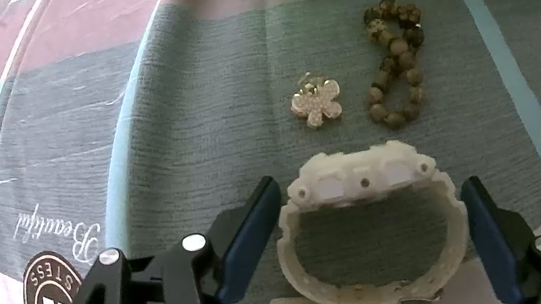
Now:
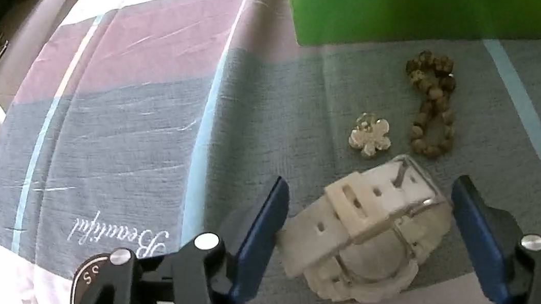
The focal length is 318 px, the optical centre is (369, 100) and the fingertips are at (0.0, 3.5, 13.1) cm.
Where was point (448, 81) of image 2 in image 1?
[414, 32]
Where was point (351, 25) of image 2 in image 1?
out of view
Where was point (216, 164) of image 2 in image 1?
[138, 144]
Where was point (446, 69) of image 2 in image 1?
[412, 19]
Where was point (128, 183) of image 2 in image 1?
[61, 170]
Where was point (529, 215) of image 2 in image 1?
[516, 199]
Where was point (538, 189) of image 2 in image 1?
[525, 166]
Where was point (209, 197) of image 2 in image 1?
[131, 183]
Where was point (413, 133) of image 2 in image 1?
[371, 96]
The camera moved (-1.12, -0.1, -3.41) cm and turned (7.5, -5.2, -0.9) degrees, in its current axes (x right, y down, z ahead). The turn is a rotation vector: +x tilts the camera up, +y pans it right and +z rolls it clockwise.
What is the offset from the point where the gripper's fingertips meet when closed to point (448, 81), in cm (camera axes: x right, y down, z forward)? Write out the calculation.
Match in image 1: (414, 32)
Lens distortion: small
Corrected for the turn = (414, 32) rotated by (-7.5, 5.2, 0.9) degrees = (444, 75)
Shift in y = 75 - 81 = -6 px, too small to triangulate
Estimated depth: about 19.7 cm
Right of the camera = (x - centre x) * depth / focal length = (448 - 369) * 19.7 / 318 = 4.9 cm
Down from the camera = (y - centre y) * depth / focal length = (81 - 100) * 19.7 / 318 = -1.2 cm
From the fingertips = (right, down, depth) - fingertips = (4.9, -1.2, 19.7) - (0.0, 3.5, 13.1) = (4.9, -4.7, 6.6) cm
Between the fingers? no
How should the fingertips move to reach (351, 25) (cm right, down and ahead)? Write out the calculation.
Match in image 1: out of view, so can't triangulate
Estimated depth: about 21.1 cm
Right of the camera = (x - centre x) * depth / focal length = (351 - 369) * 21.1 / 318 = -1.2 cm
Down from the camera = (y - centre y) * depth / focal length = (25 - 100) * 21.1 / 318 = -5.0 cm
From the fingertips = (right, down, depth) - fingertips = (-1.2, -5.0, 21.1) - (0.0, 3.5, 13.1) = (-1.2, -8.5, 8.0) cm
Between the fingers? no
